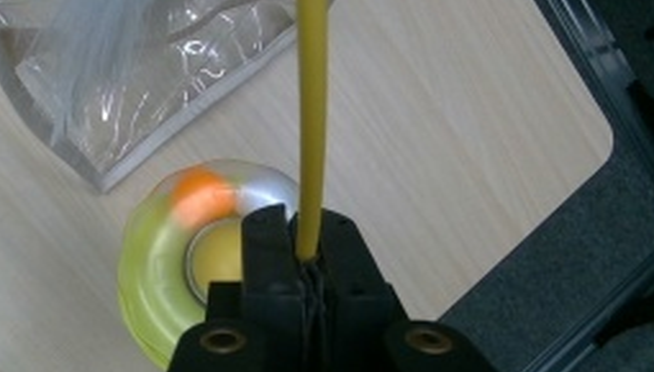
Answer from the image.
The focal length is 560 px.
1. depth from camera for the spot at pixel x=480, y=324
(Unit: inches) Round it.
48 in
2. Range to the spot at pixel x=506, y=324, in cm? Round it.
124 cm
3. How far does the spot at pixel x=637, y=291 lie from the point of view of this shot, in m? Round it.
1.36 m
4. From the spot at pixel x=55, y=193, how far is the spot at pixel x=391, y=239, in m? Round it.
0.25 m
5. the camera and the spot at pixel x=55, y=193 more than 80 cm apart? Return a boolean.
false
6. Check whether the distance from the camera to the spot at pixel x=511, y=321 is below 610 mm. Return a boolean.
false
